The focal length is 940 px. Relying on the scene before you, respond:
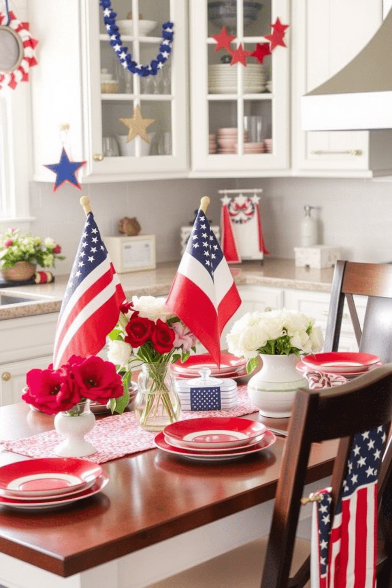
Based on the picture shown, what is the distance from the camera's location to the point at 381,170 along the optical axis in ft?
13.5

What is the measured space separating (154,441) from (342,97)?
1.22 meters

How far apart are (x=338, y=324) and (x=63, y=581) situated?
1.62 meters

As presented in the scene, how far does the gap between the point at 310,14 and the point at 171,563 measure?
2998 millimetres

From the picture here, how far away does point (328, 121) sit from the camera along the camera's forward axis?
2727 mm

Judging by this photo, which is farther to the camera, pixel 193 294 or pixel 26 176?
pixel 26 176

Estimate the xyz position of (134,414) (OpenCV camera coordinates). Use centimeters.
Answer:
(-15, 30, 232)

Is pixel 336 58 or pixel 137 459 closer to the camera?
pixel 137 459

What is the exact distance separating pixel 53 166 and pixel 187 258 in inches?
74.2

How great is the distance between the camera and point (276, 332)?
222 centimetres

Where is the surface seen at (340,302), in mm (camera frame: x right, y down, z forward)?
(456, 26, 2973)

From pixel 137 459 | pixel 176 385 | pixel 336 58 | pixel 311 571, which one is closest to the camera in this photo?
pixel 311 571

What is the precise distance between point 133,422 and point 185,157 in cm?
222

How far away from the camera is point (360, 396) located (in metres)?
1.52

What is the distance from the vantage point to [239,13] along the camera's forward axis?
4.19 m

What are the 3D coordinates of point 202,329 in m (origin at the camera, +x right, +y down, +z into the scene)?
(0.02, 0.08, 2.17)

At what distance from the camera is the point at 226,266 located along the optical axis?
2.38m

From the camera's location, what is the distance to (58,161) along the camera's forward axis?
3984 millimetres

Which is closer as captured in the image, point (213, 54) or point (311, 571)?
point (311, 571)

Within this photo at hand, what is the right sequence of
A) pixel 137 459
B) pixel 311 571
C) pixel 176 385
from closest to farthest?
1. pixel 311 571
2. pixel 137 459
3. pixel 176 385

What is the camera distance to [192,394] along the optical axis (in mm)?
2344

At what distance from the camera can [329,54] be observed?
4.06 metres

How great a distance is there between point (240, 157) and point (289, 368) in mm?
2115
